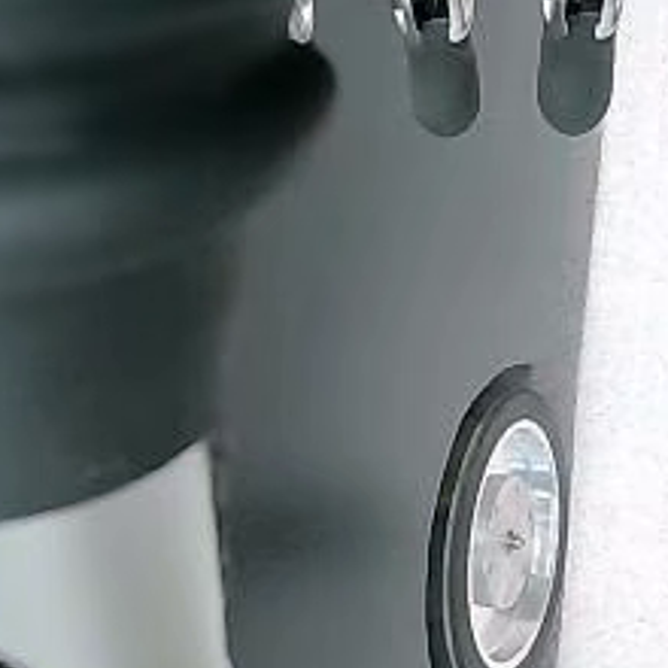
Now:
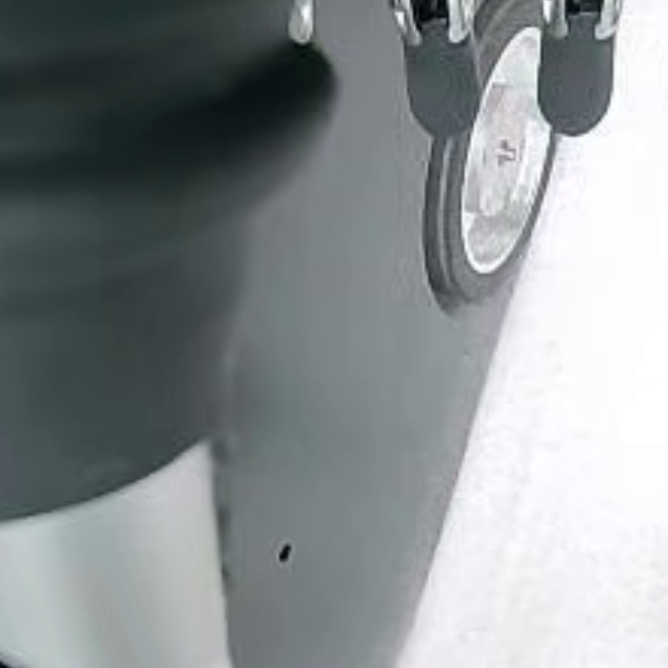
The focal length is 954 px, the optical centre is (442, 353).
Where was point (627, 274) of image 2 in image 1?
[663, 608]
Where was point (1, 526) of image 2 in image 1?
on the gripper
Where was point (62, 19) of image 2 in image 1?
on the gripper
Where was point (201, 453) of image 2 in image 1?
on the gripper
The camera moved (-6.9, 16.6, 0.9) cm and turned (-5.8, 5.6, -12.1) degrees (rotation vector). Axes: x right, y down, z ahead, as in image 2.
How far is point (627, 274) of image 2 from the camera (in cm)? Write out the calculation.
Same point in image 1: (663, 608)
Lens distortion: small
Corrected for the turn = (663, 608) rotated by (5.8, -5.6, 12.1) degrees = (517, 534)
Shift in y = 534 − 274 = 260 px
Pixels from centre = 534 − 353 = 181 px
Depth = (focal length × move down − pixels from centre × move ahead) ÷ shift = (954 × 16.6 − 181 × 0.9) ÷ 260 = (15836.4 − 162.9) ÷ 260 = 15673.5 ÷ 260 = 60.3 cm
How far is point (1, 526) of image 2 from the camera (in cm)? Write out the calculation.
Same point in image 1: it moves with the camera, so can't triangulate
Depth ≈ 6.8 cm
